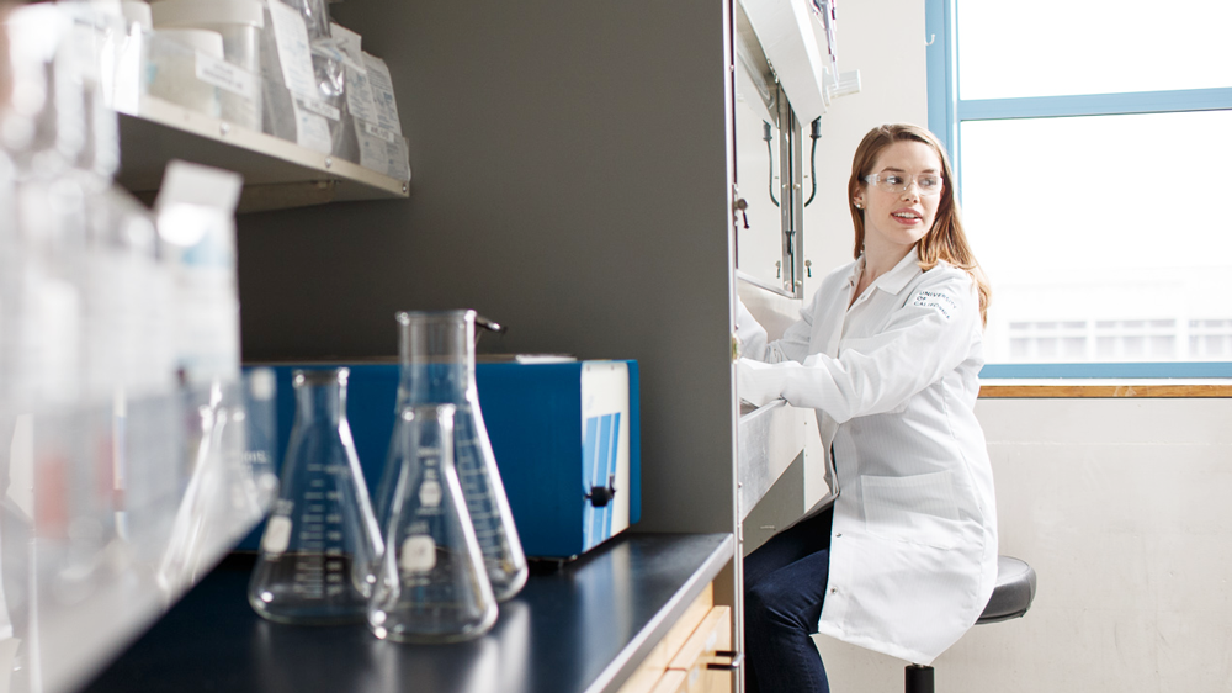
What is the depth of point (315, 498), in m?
0.738
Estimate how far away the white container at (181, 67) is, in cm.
73.1
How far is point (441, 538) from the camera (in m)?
0.686
